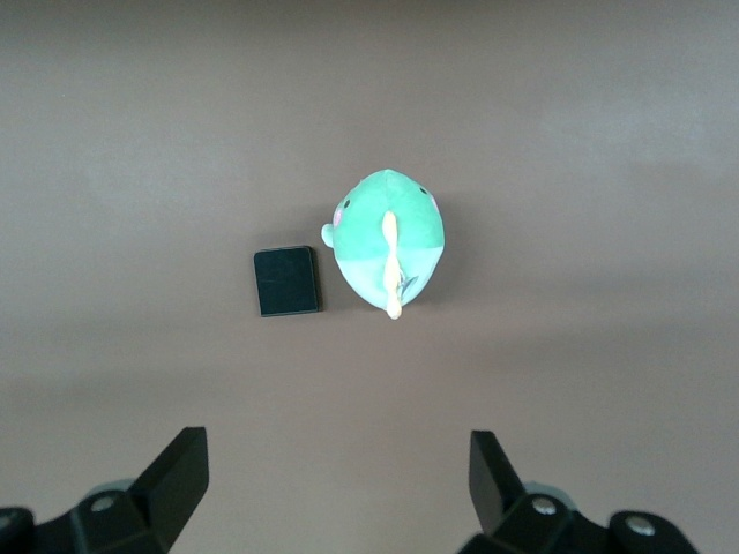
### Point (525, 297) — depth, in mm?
565 millimeters.

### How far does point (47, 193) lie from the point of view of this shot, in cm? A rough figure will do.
56 centimeters.

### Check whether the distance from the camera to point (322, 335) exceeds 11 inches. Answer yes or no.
Yes.

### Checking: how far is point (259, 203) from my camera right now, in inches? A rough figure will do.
22 inches.

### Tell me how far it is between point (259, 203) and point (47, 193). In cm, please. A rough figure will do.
27 centimeters.

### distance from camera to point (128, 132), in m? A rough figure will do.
0.55 meters.

